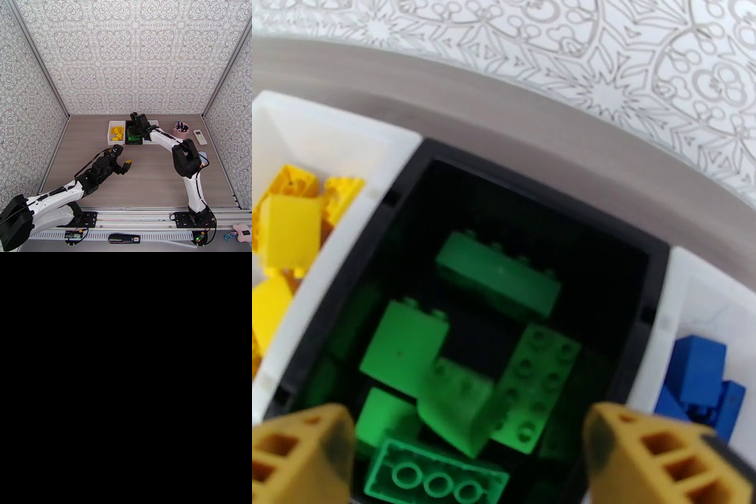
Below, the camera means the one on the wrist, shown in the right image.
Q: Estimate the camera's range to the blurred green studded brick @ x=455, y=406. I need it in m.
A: It's 0.147 meters away.
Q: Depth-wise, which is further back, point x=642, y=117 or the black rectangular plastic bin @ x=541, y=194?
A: Point x=642, y=117 is further.
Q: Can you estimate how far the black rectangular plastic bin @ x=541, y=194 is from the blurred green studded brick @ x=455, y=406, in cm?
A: It comes to 10.1 centimeters.
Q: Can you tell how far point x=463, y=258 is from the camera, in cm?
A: Its depth is about 17.5 centimeters.
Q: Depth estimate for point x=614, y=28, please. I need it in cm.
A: 21.0 centimeters, roughly.
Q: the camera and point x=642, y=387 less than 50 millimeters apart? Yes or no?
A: No.
